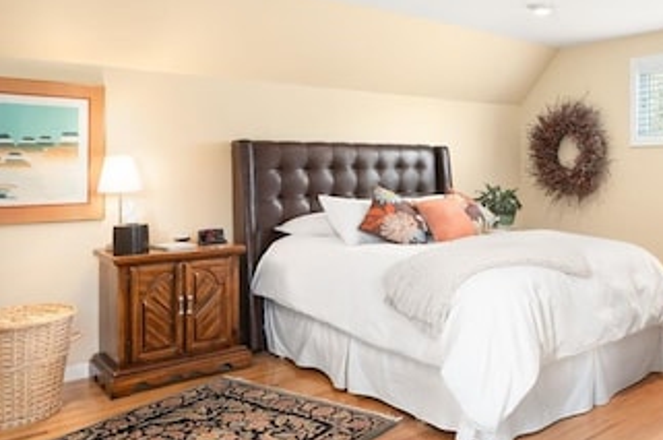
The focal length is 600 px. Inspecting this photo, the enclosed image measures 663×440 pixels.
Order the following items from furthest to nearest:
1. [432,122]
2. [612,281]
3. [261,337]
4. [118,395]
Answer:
[432,122] > [261,337] > [118,395] > [612,281]

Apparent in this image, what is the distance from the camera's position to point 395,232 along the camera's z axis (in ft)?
12.8

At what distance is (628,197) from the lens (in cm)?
490

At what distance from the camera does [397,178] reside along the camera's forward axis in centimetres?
500

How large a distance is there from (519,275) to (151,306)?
82.6 inches

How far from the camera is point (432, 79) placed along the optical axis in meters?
5.12

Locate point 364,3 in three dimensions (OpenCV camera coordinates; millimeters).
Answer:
(238, -1502, 4097)

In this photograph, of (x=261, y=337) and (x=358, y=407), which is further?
(x=261, y=337)

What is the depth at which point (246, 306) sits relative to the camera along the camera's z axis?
4.24 meters

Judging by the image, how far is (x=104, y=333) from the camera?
13.0 feet

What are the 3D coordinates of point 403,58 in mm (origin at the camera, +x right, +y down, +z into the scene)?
(593, -1308, 4775)

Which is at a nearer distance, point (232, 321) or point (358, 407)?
point (358, 407)

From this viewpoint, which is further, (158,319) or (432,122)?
(432,122)

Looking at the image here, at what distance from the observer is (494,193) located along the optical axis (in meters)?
5.23

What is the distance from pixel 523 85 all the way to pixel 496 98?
30 cm

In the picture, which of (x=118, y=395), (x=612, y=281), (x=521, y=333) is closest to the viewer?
(x=521, y=333)

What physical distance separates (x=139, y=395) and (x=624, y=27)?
13.9 feet

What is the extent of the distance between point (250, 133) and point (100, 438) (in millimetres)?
2196

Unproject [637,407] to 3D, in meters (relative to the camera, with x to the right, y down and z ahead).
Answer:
(1.57, 0.97, 2.95)

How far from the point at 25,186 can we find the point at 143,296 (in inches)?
35.3

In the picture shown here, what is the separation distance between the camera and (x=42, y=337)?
340cm

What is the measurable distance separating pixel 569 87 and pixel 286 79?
2.68 m

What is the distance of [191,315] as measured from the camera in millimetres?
3822
